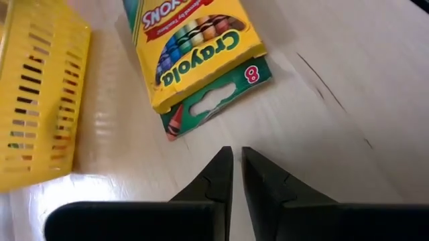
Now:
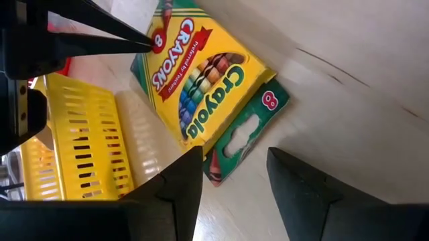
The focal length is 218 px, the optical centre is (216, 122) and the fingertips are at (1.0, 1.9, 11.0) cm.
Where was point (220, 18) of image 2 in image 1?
out of view
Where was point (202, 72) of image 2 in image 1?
[198, 26]
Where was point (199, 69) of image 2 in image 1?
[197, 22]
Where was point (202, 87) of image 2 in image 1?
[193, 40]
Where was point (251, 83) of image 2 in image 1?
[242, 51]
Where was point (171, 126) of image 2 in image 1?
[146, 67]
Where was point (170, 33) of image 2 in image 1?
out of view
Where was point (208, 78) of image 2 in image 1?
[203, 34]
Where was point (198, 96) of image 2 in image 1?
[186, 47]
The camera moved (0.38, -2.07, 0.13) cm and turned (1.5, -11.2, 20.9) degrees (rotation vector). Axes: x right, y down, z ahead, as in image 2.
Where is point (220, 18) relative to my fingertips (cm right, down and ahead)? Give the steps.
Match in image 1: out of view, so can't triangulate
Estimated depth ≈ 13.2 cm
Right of the camera = (x − centre x) × depth ÷ focal length = (220 − 216) × 13.2 ÷ 218 = 0.2 cm
Down from the camera = (y − centre y) × depth ÷ focal length = (18 − 122) × 13.2 ÷ 218 = -6.3 cm
From the fingertips = (right, down, depth) − fingertips = (0.2, -6.3, 13.2) − (1.0, 1.9, 11.0) = (-0.8, -8.2, 2.2) cm
Between the fingers? no
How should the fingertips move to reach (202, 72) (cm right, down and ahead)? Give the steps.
Match in image 1: (198, 26)
Lens distortion: small
Without the rotation = (198, 26) rotated by (-1.5, 11.2, -20.9) degrees = (208, 39)
Parallax in y = 39 − 72 = -33 px
Pixels from centre = 39 − 122 = -83 px
Depth = (focal length × move down − pixels from centre × move ahead) ÷ parallax = (218 × (-2.07) − (-83) × 0.13) ÷ (-33) = (-451.26 − (-10.79)) ÷ (-33) = -440.47 ÷ (-33) = 13.3 cm
Right of the camera = (x − centre x) × depth ÷ focal length = (202 − 216) × 13.3 ÷ 218 = -0.9 cm
Down from the camera = (y − centre y) × depth ÷ focal length = (72 − 122) × 13.3 ÷ 218 = -3.1 cm
From the fingertips = (right, down, depth) − fingertips = (-0.9, -3.1, 13.3) − (1.0, 1.9, 11.0) = (-1.9, -5.0, 2.3) cm
Between the fingers? no
